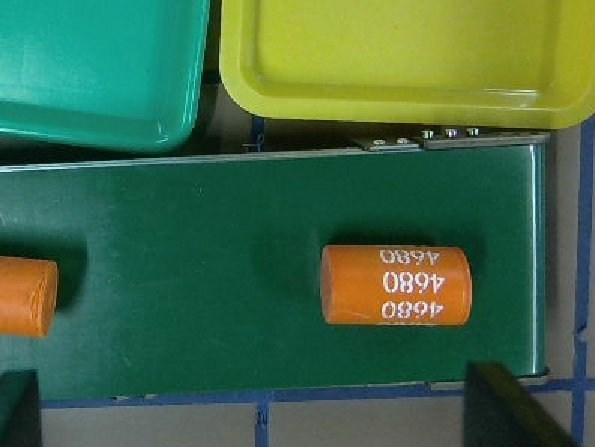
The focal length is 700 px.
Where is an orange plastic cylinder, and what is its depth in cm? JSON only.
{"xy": [370, 283], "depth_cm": 41.0}
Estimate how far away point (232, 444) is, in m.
0.52
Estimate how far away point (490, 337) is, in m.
0.44
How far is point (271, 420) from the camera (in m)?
0.52
